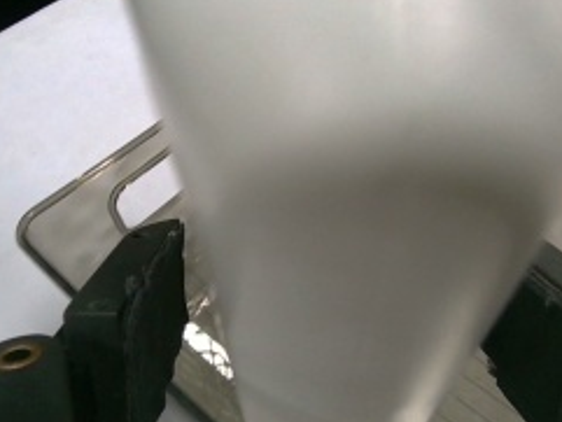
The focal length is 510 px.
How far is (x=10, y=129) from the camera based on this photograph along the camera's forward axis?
1.052 ft

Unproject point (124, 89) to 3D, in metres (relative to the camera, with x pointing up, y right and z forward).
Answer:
(0.080, -0.104, 0.339)

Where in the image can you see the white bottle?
(383, 192)

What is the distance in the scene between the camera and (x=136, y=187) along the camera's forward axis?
0.285 m

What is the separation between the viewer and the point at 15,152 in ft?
1.010

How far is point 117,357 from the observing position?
0.224 ft

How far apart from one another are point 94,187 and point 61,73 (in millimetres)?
202

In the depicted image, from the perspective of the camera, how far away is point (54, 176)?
0.963ft

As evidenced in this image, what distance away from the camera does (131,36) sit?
14.85 inches

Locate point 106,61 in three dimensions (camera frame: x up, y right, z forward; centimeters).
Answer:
(10.5, -12.3, 35.9)

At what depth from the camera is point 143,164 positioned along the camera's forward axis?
205 millimetres

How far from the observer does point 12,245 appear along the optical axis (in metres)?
0.265
